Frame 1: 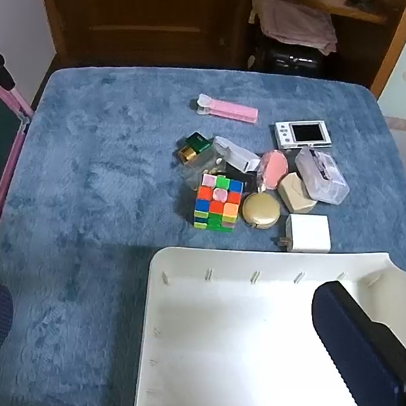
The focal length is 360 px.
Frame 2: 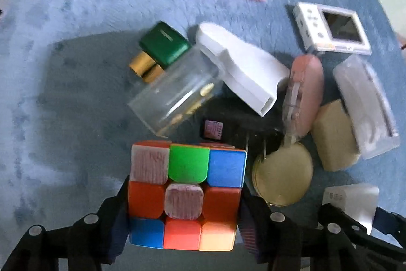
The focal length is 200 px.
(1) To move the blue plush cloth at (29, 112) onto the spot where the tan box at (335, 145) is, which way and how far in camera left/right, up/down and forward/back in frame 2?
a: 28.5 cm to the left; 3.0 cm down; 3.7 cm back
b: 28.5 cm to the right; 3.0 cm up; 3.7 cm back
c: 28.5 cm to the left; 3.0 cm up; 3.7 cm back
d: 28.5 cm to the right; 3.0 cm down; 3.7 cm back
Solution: d
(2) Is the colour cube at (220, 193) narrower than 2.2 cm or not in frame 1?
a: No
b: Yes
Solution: a
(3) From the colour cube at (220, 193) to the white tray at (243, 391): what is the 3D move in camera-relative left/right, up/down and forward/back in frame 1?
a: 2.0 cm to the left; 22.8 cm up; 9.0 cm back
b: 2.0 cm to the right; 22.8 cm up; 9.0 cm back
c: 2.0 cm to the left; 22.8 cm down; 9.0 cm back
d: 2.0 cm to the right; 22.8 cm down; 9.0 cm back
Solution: d
